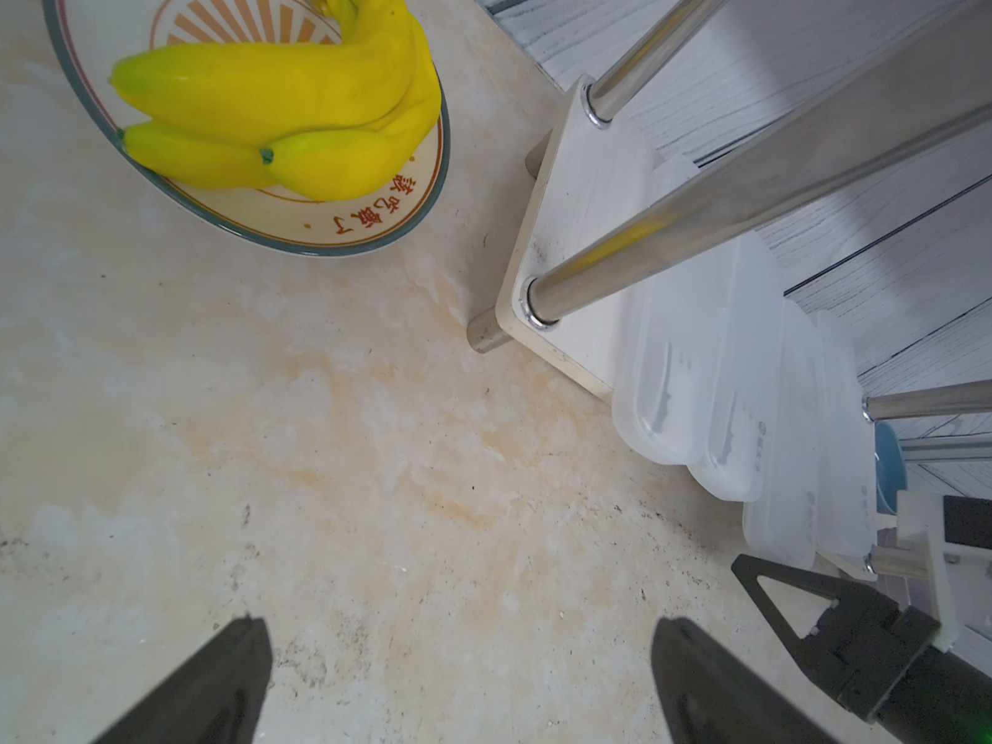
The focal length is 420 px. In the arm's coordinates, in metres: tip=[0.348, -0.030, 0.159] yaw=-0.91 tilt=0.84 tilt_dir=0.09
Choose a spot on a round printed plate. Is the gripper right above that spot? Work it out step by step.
Round printed plate: pixel (101, 32)
Spot straight below the gripper: (305, 552)
Gap right in the picture ≈ -0.109 m
Gap up in the picture ≈ 0.220 m
Picture right, in the arm's axes = (cos(yaw), sin(yaw)) = (cos(-0.91), sin(-0.91)) = (0.614, -0.790)
Picture up, in the arm's axes = (-sin(yaw), cos(yaw)) = (0.790, 0.614)
Move = gap right × picture right + gap up × picture up = -0.109 × (0.614, -0.790) + 0.220 × (0.790, 0.614) = (0.107, 0.221) m
Target = tip + move = (0.348, -0.030) + (0.107, 0.221) = (0.455, 0.191) m
Distance to move = √(0.107² + 0.221²) = 0.246 m
Lined up (within 0.02 m)? 0.246 ≥ 0.02, so no
